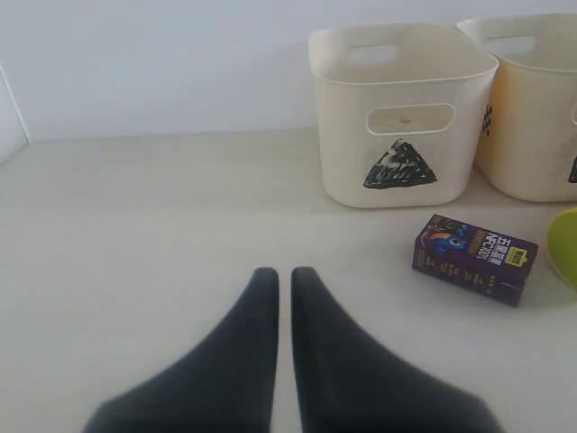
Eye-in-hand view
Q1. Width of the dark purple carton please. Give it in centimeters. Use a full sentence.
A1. The dark purple carton is approximately 5.5 cm in width.

